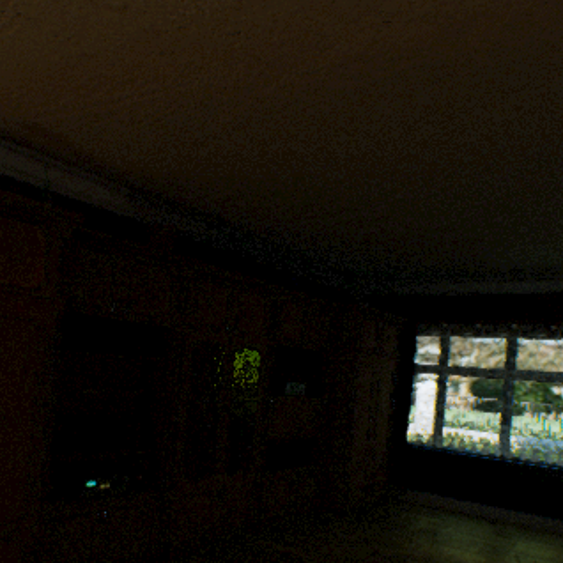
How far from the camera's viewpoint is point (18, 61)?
120 inches

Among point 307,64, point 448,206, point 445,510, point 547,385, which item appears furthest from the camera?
point 547,385

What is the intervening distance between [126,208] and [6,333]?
2.21m

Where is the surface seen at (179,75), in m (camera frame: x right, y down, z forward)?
(-0.56, -1.06, 3.13)

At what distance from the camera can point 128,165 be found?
177 inches

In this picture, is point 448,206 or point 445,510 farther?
point 445,510

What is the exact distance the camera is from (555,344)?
71.3 metres

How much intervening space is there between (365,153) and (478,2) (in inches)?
61.9

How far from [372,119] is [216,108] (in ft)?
3.00

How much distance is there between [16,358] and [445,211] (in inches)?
148

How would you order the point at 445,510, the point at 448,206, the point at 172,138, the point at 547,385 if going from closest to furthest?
the point at 172,138
the point at 448,206
the point at 445,510
the point at 547,385

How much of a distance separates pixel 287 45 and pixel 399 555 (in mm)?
4703

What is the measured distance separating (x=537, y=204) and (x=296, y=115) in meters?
2.43

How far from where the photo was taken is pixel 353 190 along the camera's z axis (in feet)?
15.8

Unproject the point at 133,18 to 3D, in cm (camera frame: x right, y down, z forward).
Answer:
(-68, -115, 266)

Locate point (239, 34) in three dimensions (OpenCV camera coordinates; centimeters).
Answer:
(-21, -110, 277)

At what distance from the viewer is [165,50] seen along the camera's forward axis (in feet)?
9.54

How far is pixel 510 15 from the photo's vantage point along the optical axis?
259 cm

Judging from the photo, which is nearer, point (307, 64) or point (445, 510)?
point (307, 64)

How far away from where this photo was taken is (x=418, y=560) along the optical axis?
17.4 ft

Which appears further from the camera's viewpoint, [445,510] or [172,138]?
[445,510]

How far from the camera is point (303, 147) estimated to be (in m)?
4.01

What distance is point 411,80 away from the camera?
3.12 meters
